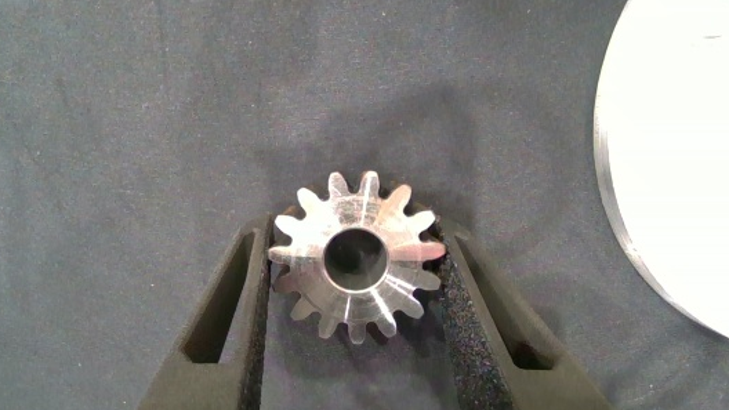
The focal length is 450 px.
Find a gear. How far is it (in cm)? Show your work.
Position in the image: (361, 293)
Endpoints: (345, 323), (371, 172)
Size in pixels = sqrt((371 - 345)^2 + (323 - 172)^2) = 153 px
Physical size: about 3.7 cm
Distance from the camera = focal length * physical size / size in pixels = 450 * 3.7 / 153 = 10.9 cm
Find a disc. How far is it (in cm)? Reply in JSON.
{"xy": [674, 127], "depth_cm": 11.0}
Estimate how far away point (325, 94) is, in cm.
12.2
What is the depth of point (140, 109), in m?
0.126
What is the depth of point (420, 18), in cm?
11.7
